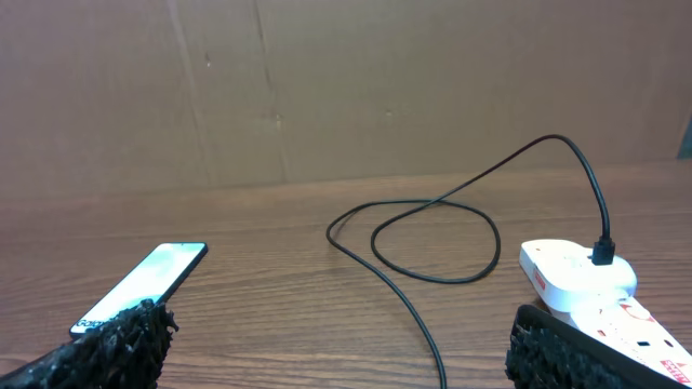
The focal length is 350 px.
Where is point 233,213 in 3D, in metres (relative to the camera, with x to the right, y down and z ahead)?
(-0.176, 0.032, 0.561)

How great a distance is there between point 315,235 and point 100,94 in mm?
474

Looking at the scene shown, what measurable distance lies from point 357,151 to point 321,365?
0.394 metres

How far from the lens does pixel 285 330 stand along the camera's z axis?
330mm

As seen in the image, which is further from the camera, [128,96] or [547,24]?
[128,96]

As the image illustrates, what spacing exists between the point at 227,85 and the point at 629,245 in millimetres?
600

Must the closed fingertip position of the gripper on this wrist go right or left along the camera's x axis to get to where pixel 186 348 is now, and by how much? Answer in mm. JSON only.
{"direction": "left", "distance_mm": 145}

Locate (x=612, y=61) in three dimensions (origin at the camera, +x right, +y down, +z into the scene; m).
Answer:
(0.404, -0.198, 0.522)

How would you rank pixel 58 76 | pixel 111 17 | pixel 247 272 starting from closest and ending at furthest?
pixel 247 272
pixel 111 17
pixel 58 76

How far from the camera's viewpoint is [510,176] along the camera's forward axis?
0.576 m

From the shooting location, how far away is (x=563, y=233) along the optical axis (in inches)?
16.49

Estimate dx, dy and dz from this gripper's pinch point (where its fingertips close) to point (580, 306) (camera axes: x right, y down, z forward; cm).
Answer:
(18.5, 5.4, 17.7)

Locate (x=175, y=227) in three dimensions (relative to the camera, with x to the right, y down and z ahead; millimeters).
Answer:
(-258, 53, 540)

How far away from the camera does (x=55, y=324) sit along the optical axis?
37.1 cm

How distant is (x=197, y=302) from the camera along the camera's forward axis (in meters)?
0.378

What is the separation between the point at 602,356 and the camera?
66mm

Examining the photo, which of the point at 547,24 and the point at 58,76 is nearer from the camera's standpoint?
the point at 547,24

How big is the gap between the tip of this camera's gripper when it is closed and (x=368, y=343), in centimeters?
23.4

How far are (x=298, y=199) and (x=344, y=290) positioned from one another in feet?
0.803

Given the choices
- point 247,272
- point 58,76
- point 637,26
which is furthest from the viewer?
point 58,76

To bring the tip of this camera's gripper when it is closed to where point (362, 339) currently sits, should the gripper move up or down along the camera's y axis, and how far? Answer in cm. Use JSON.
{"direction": "down", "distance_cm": 9.5}

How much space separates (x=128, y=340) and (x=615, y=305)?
0.321 meters

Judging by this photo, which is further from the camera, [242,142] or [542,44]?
[242,142]

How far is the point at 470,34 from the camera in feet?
1.719

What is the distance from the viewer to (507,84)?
550mm

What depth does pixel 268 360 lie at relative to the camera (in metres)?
0.302

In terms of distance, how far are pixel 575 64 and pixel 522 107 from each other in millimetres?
93
